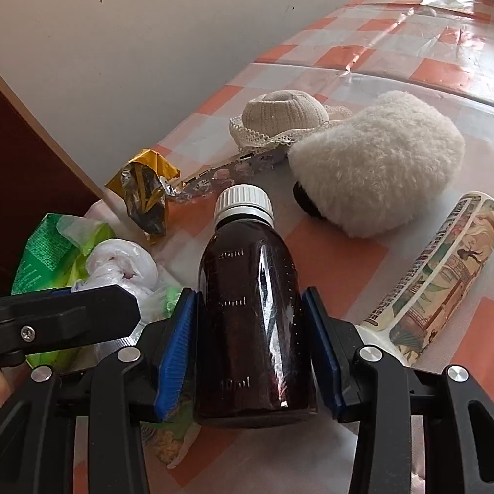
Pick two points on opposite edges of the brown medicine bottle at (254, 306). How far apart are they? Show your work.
Physical span ≈ 3.6 cm
Opposite edges: (200, 306), (299, 306)
Span in the image = 299 - 200 = 99 px
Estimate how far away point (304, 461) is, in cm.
10.0
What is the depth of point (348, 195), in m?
0.13
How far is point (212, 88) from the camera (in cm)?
53.6
